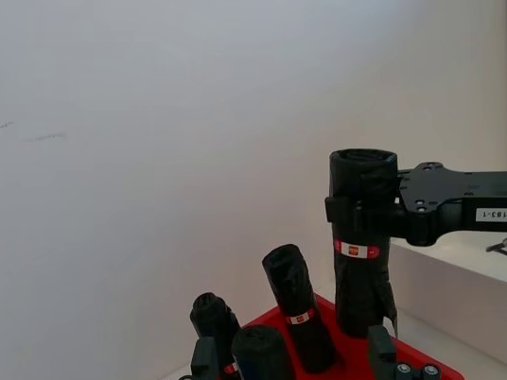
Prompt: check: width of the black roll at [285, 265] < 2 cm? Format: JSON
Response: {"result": false}

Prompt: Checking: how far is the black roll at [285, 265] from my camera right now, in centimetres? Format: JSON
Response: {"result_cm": 39.2}

